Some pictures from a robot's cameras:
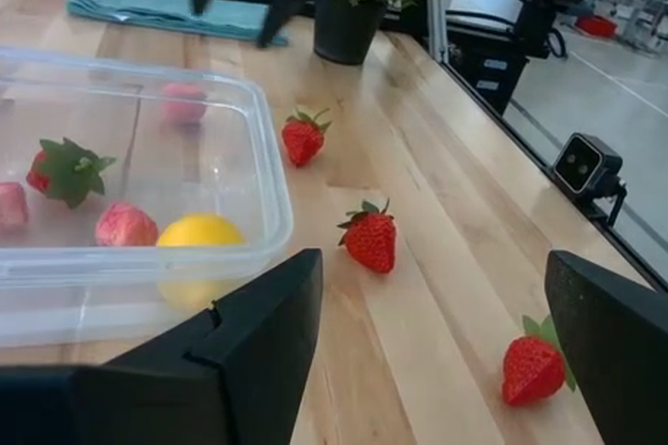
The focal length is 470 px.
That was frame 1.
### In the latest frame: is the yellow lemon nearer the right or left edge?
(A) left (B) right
A

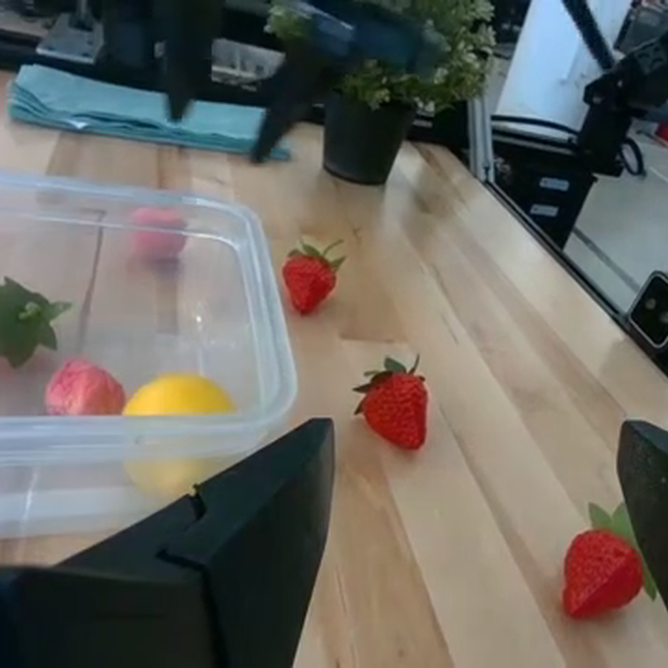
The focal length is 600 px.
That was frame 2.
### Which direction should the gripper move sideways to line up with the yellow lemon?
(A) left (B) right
A

